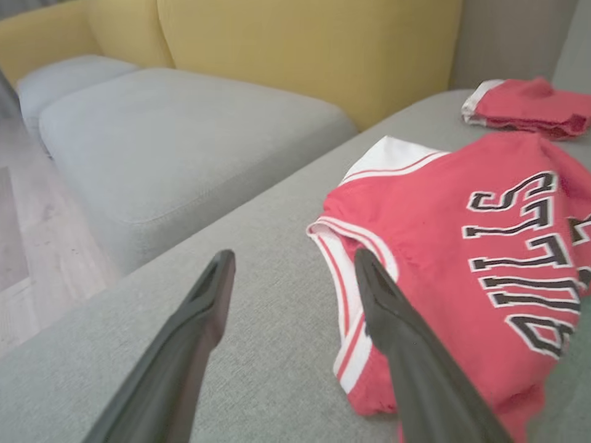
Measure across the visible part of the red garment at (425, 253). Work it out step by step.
Physical size ≈ 23.1 cm
Endpoints: (338, 185), (558, 358)
Apparent size = sqrt((558 - 338)^2 + (358 - 185)^2) = 280 px
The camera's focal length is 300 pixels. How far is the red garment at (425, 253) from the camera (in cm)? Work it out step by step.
Depth = focal length * physical size / apparent size = 300 * 23.1 / 280 = 24.8 cm
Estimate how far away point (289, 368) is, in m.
0.215
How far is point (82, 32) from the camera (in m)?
2.029
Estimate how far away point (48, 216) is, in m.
1.192
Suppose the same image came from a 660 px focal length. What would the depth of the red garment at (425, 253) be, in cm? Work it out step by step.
Depth = focal length * physical size / apparent size = 660 * 23.1 / 280 = 54.5 cm
